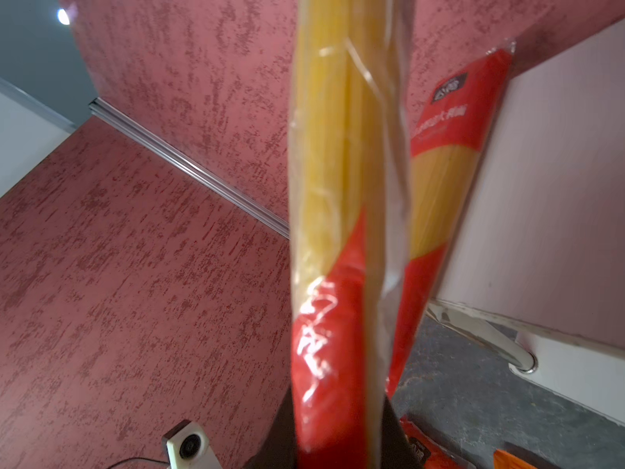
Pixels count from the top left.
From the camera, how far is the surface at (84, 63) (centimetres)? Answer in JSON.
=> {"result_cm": 63.5}
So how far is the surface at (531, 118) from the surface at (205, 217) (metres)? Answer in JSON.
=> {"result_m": 0.812}
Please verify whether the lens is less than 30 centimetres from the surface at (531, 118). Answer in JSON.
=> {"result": true}
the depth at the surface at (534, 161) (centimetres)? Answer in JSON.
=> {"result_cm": 16.8}
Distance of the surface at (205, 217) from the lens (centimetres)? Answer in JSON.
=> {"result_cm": 83.1}
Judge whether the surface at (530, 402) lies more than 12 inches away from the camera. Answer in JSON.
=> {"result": true}
